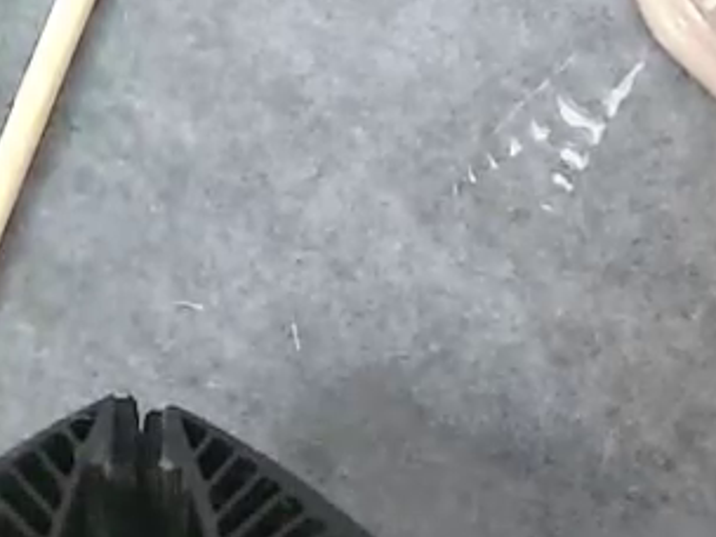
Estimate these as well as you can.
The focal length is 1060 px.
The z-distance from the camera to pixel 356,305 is 16.8 cm.
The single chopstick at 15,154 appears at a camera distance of 16.3 cm.
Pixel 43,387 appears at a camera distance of 16.0 cm.
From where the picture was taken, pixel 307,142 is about 17.2 cm away.
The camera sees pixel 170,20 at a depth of 17.3 cm.
